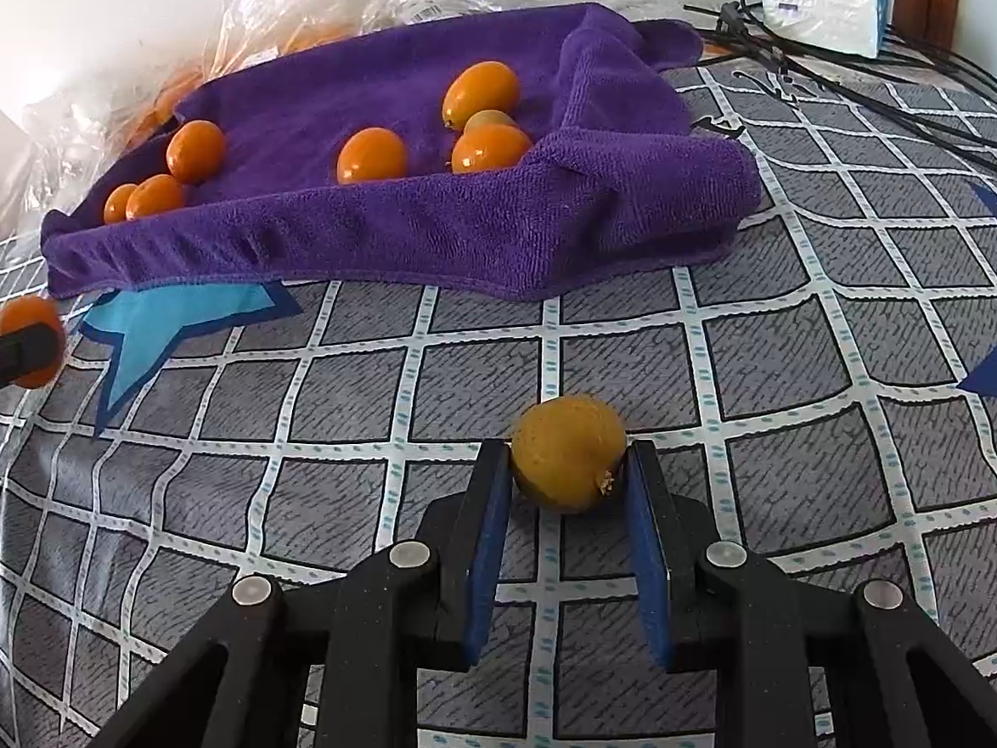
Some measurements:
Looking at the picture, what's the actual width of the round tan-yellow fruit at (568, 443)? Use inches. 0.9 inches
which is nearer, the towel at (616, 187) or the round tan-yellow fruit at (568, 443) the round tan-yellow fruit
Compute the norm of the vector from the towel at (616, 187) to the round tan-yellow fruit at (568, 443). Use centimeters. 7.8 centimeters
